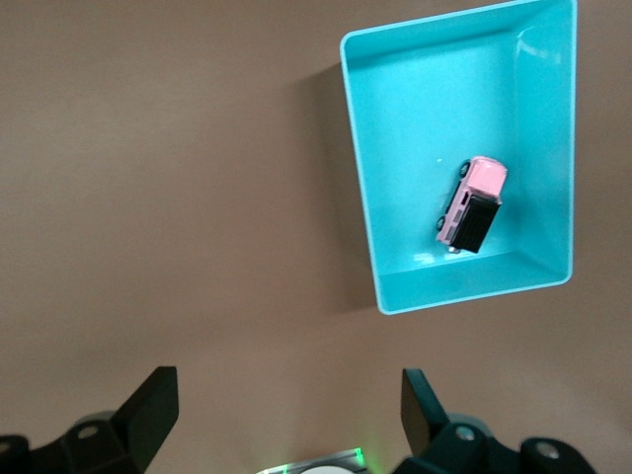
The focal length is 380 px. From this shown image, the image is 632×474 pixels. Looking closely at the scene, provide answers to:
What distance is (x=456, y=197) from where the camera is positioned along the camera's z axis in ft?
1.688

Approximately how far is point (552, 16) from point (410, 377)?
44.4 cm

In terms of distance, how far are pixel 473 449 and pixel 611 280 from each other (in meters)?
0.633

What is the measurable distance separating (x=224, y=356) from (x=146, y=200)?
0.264 m

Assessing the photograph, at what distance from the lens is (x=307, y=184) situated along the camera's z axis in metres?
0.524

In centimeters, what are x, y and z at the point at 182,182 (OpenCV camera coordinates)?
(-18.5, -7.7, 51.8)

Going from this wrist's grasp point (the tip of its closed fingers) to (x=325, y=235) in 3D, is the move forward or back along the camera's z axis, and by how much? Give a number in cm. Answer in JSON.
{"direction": "forward", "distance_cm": 38.3}

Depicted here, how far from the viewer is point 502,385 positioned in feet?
2.066

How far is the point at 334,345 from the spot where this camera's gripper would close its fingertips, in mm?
448

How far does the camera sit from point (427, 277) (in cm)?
53.9

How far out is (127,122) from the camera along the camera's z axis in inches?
19.47

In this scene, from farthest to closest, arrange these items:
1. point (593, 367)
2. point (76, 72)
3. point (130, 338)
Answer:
point (593, 367) → point (130, 338) → point (76, 72)

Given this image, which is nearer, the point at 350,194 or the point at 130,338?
the point at 350,194

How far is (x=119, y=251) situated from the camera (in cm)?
54.4

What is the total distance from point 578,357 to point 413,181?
41.3 cm

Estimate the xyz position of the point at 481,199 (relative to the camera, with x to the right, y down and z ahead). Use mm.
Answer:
(207, -49, 484)

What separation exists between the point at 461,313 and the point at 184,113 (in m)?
0.493

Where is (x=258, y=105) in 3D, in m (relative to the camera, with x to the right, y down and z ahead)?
(-0.078, -0.173, 0.493)

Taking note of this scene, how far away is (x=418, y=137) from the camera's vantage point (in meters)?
0.508

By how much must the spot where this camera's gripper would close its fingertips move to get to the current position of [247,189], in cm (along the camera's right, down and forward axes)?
(-8.6, -12.7, 36.0)

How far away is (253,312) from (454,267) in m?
0.305

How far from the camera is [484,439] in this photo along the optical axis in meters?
0.102

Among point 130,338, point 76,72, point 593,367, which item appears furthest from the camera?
point 593,367

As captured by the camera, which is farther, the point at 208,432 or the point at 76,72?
the point at 208,432

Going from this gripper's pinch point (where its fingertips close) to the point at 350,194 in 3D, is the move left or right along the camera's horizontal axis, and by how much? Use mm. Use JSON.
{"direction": "right", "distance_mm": 55}

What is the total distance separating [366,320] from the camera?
587 millimetres
